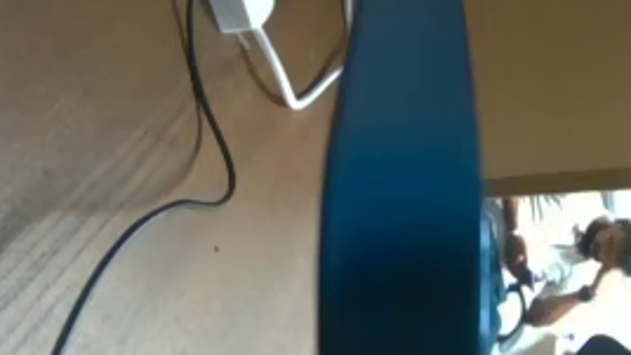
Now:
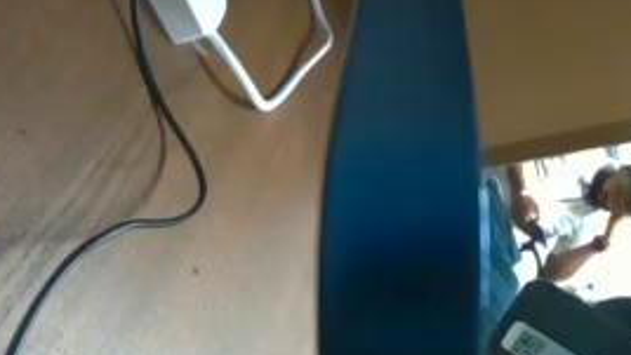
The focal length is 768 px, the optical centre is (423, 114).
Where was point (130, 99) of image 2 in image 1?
[179, 78]
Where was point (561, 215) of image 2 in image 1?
[551, 260]
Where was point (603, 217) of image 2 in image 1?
[593, 267]
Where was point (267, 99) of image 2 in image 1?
[298, 98]
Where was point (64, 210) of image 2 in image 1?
[111, 170]
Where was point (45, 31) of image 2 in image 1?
[115, 3]
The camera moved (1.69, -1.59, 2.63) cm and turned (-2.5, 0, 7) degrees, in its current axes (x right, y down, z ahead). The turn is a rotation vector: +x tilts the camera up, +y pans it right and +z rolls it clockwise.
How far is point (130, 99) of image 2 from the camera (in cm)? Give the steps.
Same point in image 1: (179, 78)
Lens distortion: small
Corrected for the turn = (179, 78) rotated by (2.5, 0, -7) degrees = (174, 75)
Disparity in x = 174 - 130 = 44 px
Pixels from centre = 174 - 423 = -249 px
Depth = (focal length * move right - pixels from centre * move ahead) / disparity = (768 * 1.69 - (-249) * 2.63) / 44 = (1297.92 - (-654.87)) / 44 = 1952.79 / 44 = 44.4 cm
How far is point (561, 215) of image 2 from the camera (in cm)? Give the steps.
Same point in image 1: (551, 260)
Lens distortion: small
Corrected for the turn = (551, 260) rotated by (2.5, 0, -7) degrees = (565, 209)
Disparity in y = 209 - 215 = -6 px, too small to triangulate
Estimated depth ≈ 268.3 cm
